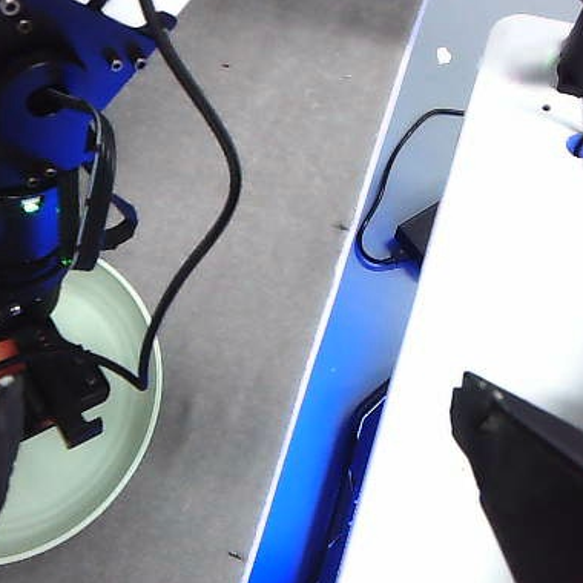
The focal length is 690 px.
The gripper must shift which way to line up with the white base plate seen at (x=63, y=487), left or right? Hmm, left.
How far above or below the gripper's pointing line is the white base plate seen at (x=63, y=487) in the wrist camera image? I need it in millimeters. Go 205 mm down.
In gripper-forward terms, how far away is the white base plate seen at (x=63, y=487) from the tips? I need it in millimeters. Roughly 231 mm ahead of the tips.
